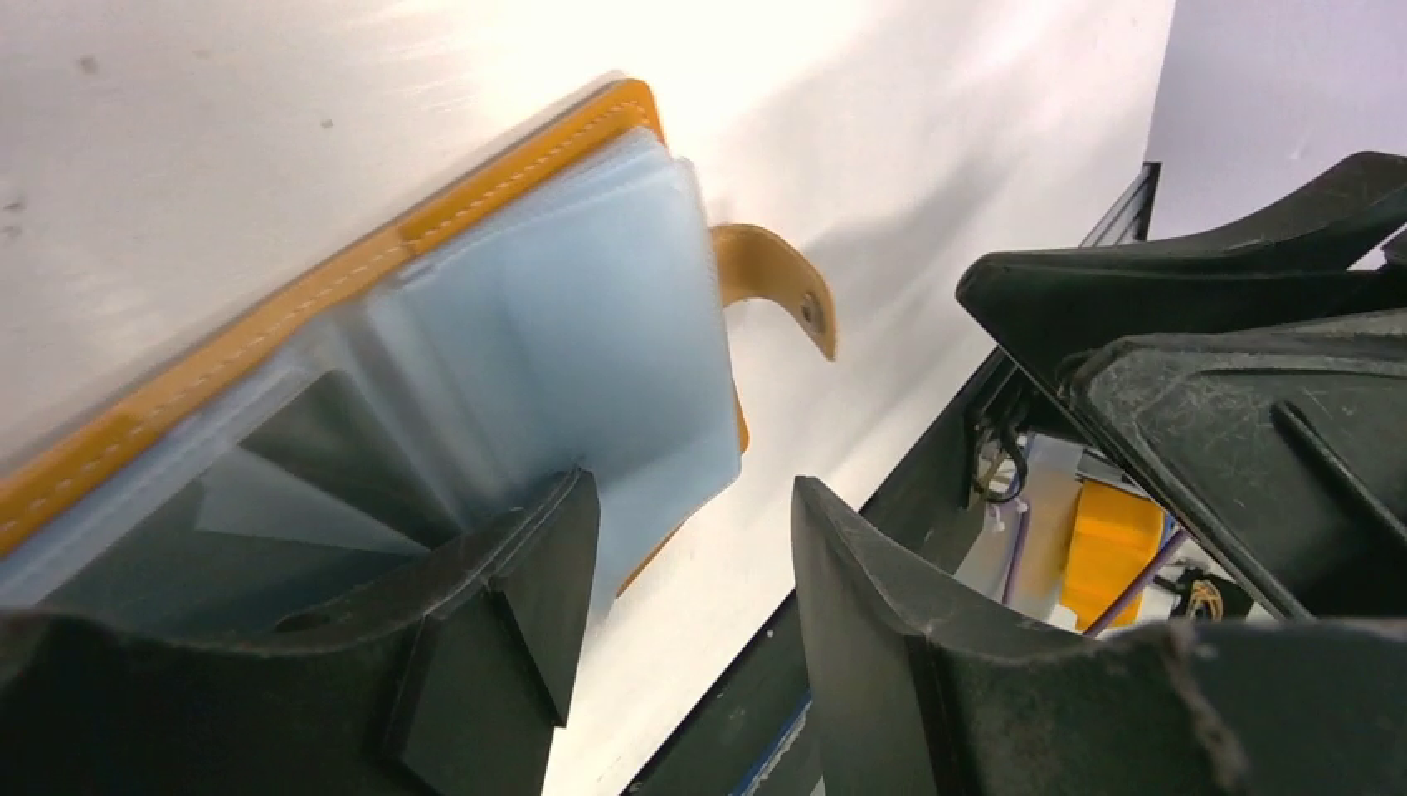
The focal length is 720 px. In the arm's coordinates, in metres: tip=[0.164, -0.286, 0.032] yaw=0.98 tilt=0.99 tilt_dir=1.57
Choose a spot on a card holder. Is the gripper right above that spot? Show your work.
Card holder: at (515, 364)
Spot straight below the gripper: (642, 466)
Offset right in the image ≈ -0.028 m
Offset up in the image ≈ 0.032 m
Image right, in the arm's axes = (cos(yaw), sin(yaw)) = (cos(0.98), sin(0.98)) = (0.557, 0.830)
Image up, in the arm's axes = (-sin(yaw), cos(yaw)) = (-0.830, 0.557)
Move = offset right × image right + offset up × image up = -0.028 × (0.557, 0.830) + 0.032 × (-0.830, 0.557) = (-0.042, -0.005) m
Target = tip + move = (0.164, -0.286) + (-0.042, -0.005) = (0.122, -0.291) m
Distance to move = √((-0.042)² + (-0.005)²) = 0.042 m
Lined up (within 0.02 m)? 0.042 ≥ 0.02, so no
